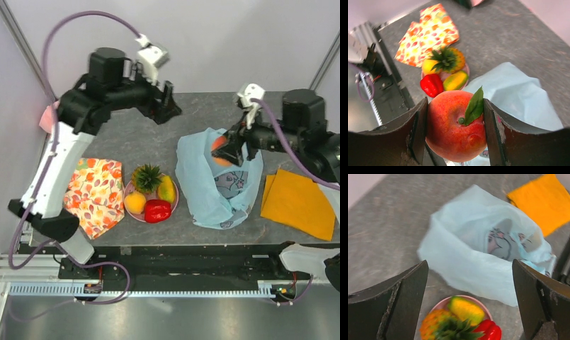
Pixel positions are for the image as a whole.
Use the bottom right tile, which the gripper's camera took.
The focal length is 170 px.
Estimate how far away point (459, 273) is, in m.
0.45
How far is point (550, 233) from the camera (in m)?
0.63
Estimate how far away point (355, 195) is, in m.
0.57
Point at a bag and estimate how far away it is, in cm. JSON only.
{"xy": [473, 255], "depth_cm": 42.3}
